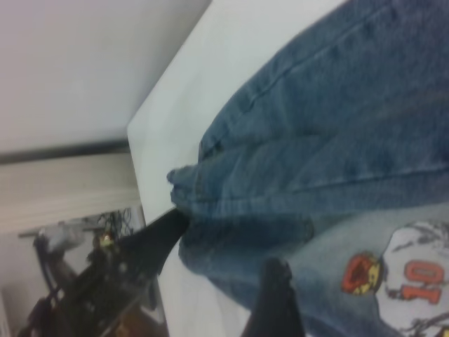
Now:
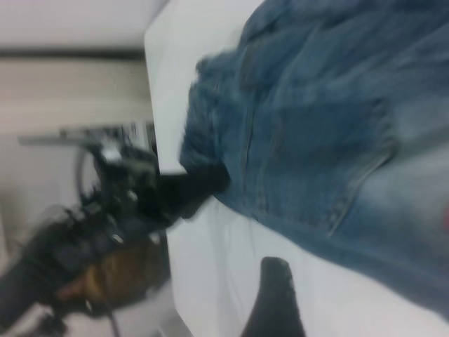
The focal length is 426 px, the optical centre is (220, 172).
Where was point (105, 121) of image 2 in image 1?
[99, 208]
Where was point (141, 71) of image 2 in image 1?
[128, 159]
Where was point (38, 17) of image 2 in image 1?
[31, 126]
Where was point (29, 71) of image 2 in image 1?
[26, 172]
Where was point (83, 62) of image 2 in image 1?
[75, 158]
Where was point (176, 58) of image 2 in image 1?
[157, 148]
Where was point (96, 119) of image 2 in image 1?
[90, 208]
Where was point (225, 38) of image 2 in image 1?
[192, 133]
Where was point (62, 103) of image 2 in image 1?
[58, 197]
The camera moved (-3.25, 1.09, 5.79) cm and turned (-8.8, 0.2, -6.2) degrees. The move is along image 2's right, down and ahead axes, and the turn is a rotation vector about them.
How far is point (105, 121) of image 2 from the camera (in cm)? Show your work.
In image 1: (99, 208)
Lens distortion: small
Without the rotation = (99, 208) rotated by (8.8, -0.2, 6.2) degrees = (98, 129)
Disparity in y = 129 - 121 = 8 px, too small to triangulate
Estimated depth: about 87.7 cm
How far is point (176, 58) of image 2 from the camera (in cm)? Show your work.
In image 1: (157, 148)
Lens distortion: small
Without the rotation = (157, 148) rotated by (8.8, -0.2, 6.2) degrees = (161, 74)
Disparity in y = 74 - 58 = 16 px
Pixels from centre = 74 - 172 = -98 px
Depth = (focal length * move down - pixels from centre * move ahead) / disparity = (426 * 1.09 - (-98) * 5.79) / 16 = (464.34 - (-567.42)) / 16 = 1031.76 / 16 = 64.5 cm
